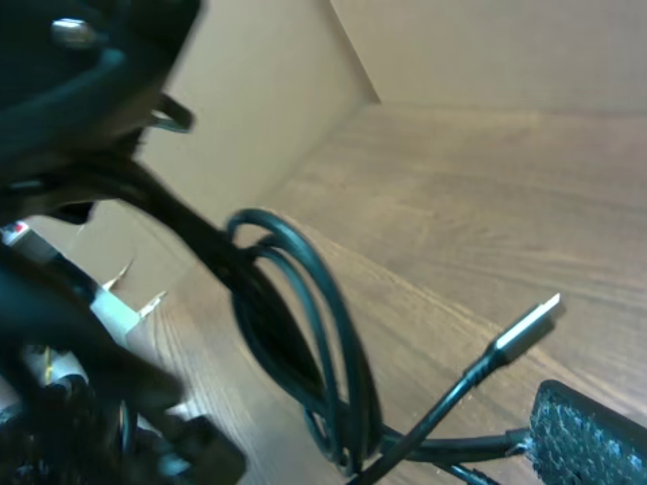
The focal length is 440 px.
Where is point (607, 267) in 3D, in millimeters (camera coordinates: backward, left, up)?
(-473, -308, -27)

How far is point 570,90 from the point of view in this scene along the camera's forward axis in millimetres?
657

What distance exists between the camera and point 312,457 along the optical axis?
50.6cm

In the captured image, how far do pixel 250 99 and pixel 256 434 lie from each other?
70.5 centimetres

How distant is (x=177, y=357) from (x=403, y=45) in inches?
29.29

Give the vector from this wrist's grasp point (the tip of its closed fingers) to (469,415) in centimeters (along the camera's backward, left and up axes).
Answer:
(-34.8, -14.9, -14.1)

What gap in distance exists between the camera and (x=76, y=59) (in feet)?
0.348

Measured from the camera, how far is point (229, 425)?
24.09 inches

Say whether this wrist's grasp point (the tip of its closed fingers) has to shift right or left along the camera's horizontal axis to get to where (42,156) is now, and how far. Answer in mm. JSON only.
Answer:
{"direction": "left", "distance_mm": 50}

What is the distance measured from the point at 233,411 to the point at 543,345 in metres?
0.419

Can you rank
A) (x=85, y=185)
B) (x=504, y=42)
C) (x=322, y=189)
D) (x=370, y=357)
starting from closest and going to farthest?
(x=85, y=185), (x=370, y=357), (x=504, y=42), (x=322, y=189)

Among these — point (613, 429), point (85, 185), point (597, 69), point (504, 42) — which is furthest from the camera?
point (504, 42)

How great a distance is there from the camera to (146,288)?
98.4cm

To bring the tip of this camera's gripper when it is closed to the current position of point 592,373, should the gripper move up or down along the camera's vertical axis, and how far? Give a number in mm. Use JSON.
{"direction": "down", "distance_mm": 89}

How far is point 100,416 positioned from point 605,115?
2.445 ft

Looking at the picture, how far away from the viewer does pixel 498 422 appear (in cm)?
42.5

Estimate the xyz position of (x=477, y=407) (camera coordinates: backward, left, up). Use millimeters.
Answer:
(-444, -157, -168)

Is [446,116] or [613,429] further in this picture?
[446,116]

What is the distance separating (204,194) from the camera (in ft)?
3.259

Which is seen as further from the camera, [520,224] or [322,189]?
[322,189]

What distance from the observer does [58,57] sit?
10.4 centimetres

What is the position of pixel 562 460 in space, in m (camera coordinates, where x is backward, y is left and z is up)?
(-0.084, -0.046, -0.042)

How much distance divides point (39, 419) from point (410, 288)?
0.561 meters

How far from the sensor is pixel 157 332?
0.905 m

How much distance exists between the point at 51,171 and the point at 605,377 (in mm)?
466

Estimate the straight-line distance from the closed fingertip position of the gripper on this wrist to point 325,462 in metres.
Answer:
0.453

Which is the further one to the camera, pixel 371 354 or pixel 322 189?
pixel 322 189
